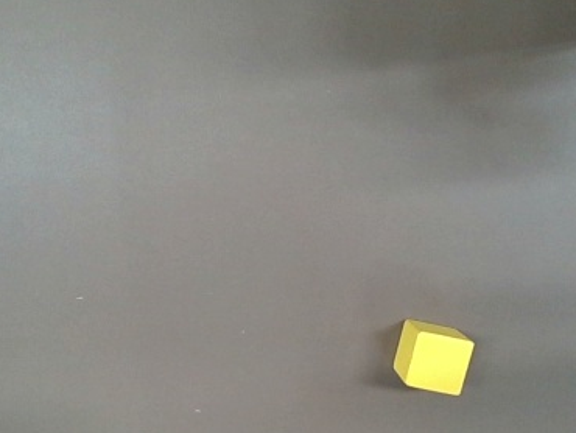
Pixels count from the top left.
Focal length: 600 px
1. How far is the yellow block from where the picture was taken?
511 mm.
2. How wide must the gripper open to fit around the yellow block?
62 mm.
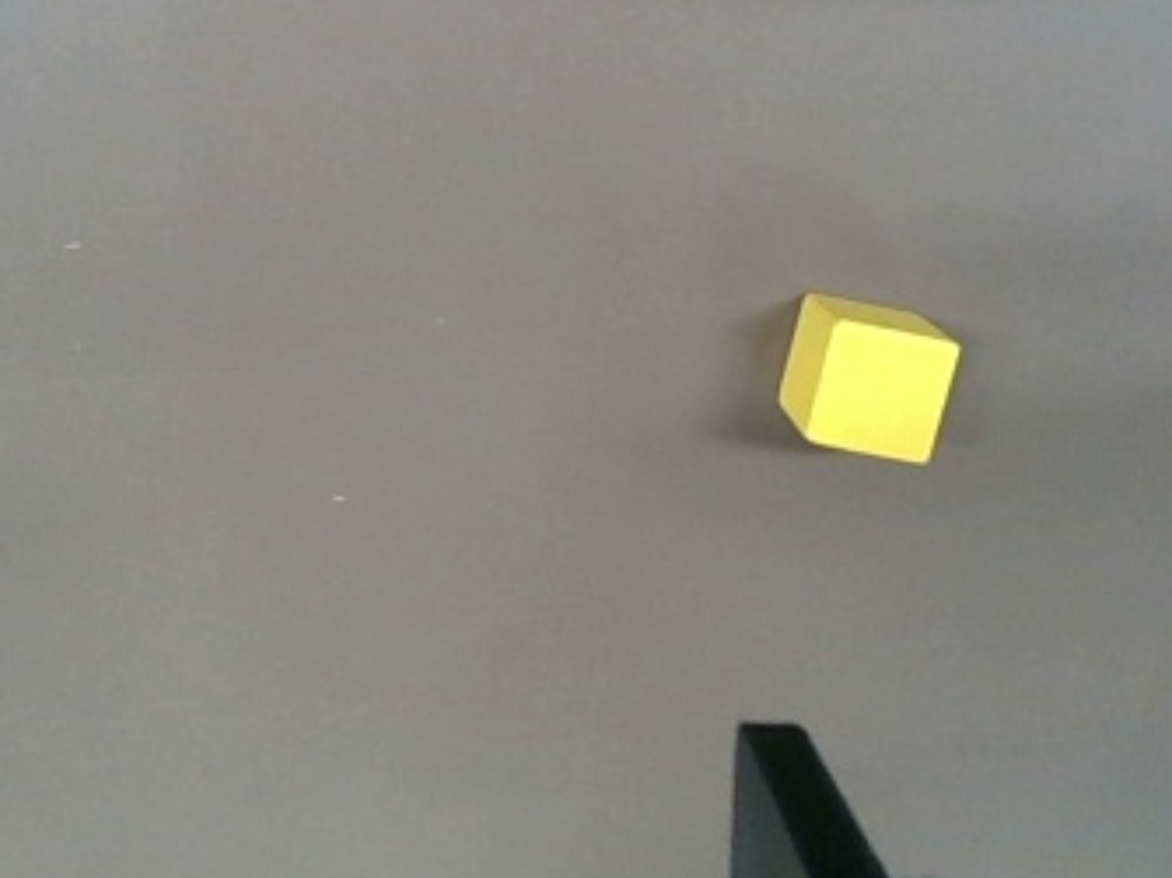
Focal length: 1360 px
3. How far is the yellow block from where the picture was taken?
510 mm.
